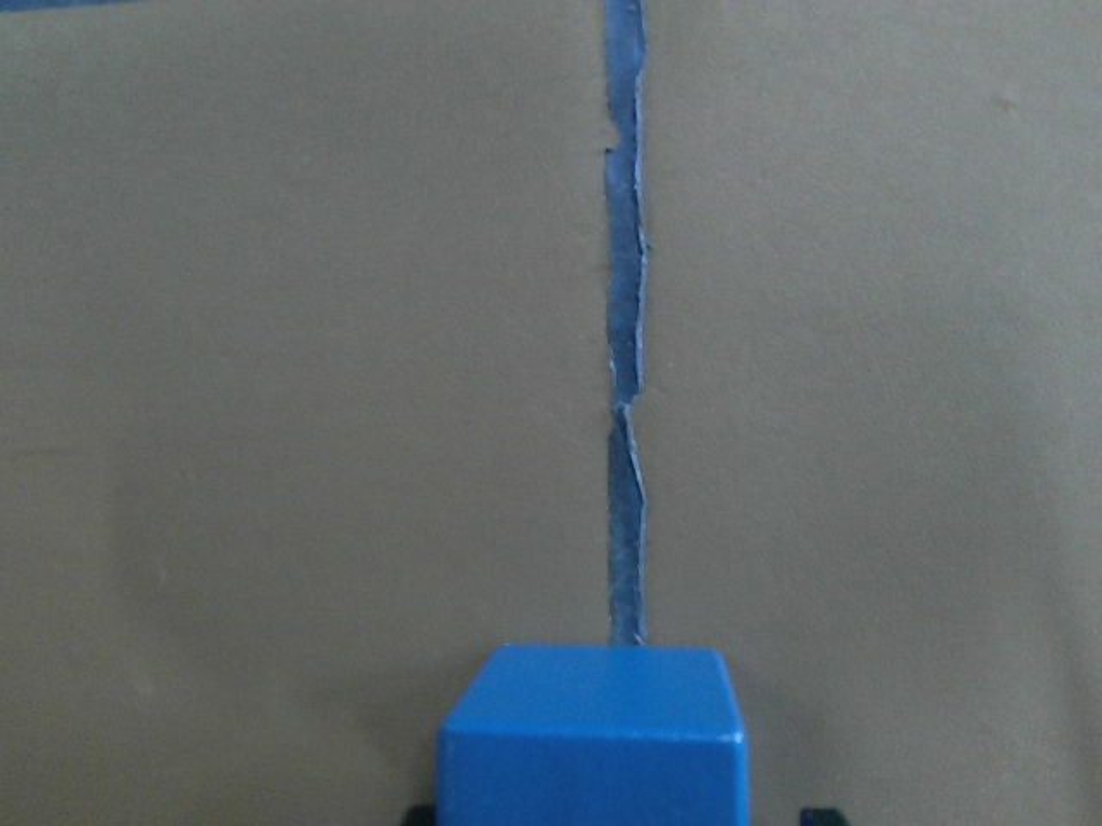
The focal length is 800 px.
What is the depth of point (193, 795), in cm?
18.5
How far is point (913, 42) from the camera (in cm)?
17.1
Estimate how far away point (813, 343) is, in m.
0.171
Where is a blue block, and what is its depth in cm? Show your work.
Pixel: (569, 735)
Edge pixels: (439, 735), (744, 735)
Apparent span = 744 - 439 = 305 px
True span ≈ 4.9 cm
Distance from the camera = focal length * true span / apparent span = 800 * 4.9 / 305 = 12.9 cm
